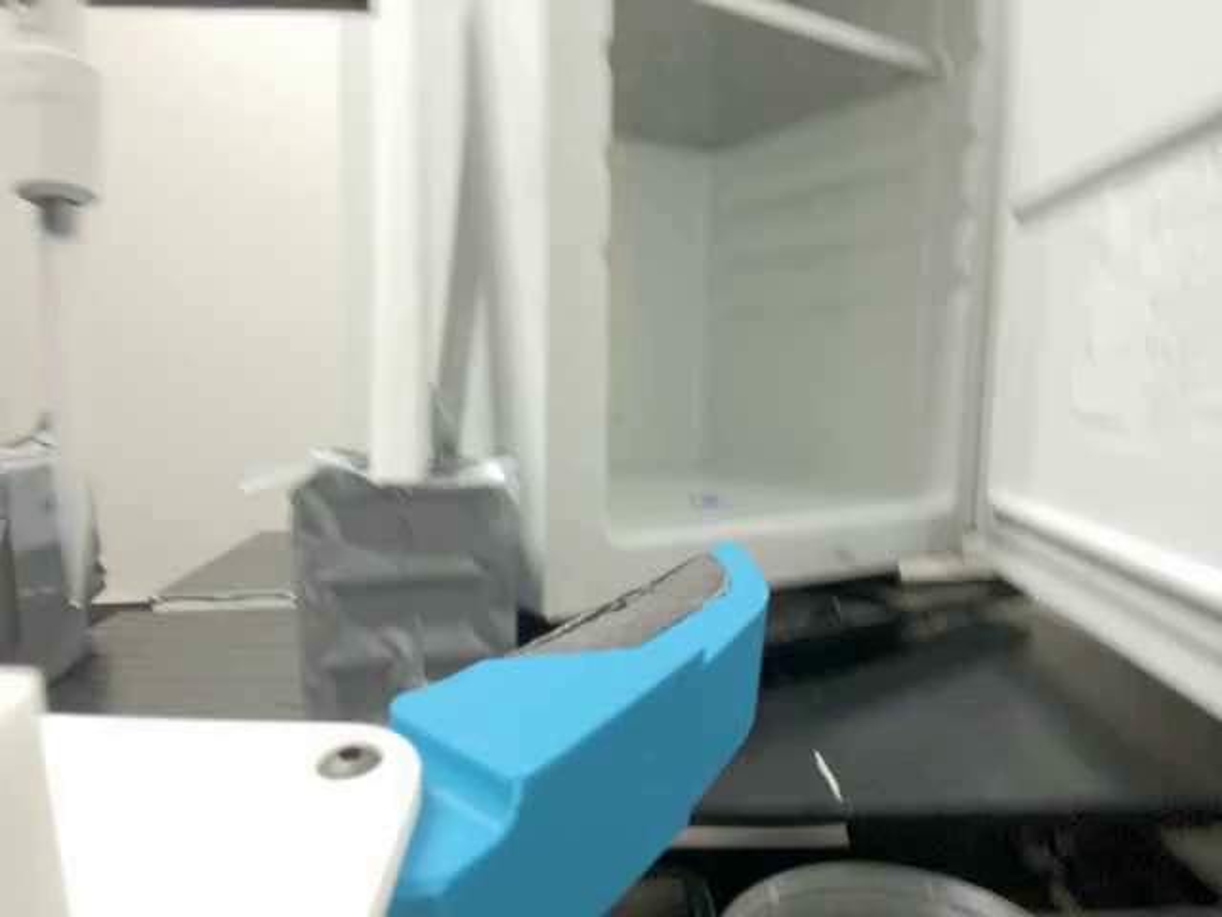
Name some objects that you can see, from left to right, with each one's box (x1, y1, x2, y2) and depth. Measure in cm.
1. gray taped block: [0, 436, 88, 680]; 42.5 cm
2. gray flat panel: [50, 611, 304, 718]; 46.9 cm
3. gray flat panel: [158, 531, 292, 602]; 70.9 cm
4. gray taped block: [292, 466, 519, 722]; 36.6 cm
5. white pole: [370, 0, 432, 483]; 36.9 cm
6. white mini fridge: [380, 0, 1222, 713]; 66.6 cm

